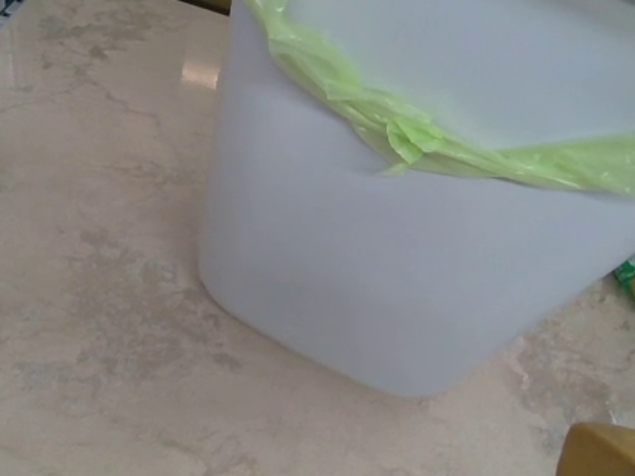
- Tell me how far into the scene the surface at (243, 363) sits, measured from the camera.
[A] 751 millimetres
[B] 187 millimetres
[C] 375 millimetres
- [C] 375 millimetres
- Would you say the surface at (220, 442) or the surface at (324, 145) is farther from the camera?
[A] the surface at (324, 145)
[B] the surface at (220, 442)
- [B] the surface at (220, 442)
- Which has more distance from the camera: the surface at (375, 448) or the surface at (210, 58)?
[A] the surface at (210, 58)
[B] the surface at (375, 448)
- [A] the surface at (210, 58)
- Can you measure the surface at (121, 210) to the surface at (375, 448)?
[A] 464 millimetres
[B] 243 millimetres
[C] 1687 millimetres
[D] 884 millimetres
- [B] 243 millimetres
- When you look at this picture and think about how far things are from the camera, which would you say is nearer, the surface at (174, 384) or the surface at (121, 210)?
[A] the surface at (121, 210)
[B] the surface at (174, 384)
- [B] the surface at (174, 384)
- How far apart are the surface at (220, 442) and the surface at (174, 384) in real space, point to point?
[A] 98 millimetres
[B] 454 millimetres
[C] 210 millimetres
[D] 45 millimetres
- [D] 45 millimetres
